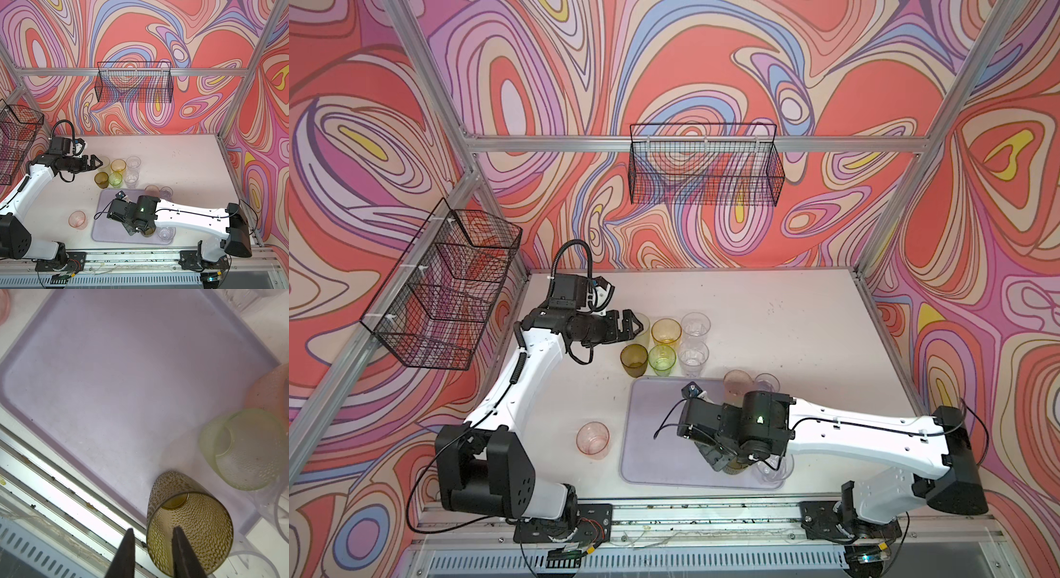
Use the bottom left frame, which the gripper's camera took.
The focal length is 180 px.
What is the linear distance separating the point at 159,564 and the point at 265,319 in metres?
0.297

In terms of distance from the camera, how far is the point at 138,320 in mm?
228

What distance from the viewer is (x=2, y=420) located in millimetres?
236

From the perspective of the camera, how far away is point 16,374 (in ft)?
0.750

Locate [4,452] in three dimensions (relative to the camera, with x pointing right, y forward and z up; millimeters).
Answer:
(-181, 240, -24)

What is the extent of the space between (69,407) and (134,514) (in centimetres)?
15.9

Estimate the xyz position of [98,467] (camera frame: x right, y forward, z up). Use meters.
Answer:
(-0.061, 0.242, -0.043)

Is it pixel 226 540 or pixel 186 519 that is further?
pixel 186 519

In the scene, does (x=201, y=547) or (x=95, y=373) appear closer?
(x=201, y=547)

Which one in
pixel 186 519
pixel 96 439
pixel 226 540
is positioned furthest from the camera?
pixel 96 439

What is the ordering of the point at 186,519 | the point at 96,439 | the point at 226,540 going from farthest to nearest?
1. the point at 96,439
2. the point at 186,519
3. the point at 226,540

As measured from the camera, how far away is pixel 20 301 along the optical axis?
222mm

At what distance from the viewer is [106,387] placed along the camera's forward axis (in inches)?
9.15

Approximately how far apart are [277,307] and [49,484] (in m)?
0.375

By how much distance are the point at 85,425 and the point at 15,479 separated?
4.55 inches

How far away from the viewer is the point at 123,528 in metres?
0.254

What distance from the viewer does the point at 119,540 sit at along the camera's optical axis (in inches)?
10.03

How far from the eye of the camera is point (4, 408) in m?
0.221

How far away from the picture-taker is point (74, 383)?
231mm

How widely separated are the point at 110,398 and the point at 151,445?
0.079 metres

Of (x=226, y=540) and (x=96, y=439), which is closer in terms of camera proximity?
(x=226, y=540)

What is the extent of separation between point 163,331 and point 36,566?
1.129 feet

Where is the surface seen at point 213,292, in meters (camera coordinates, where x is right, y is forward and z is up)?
(0.088, 0.223, 0.166)
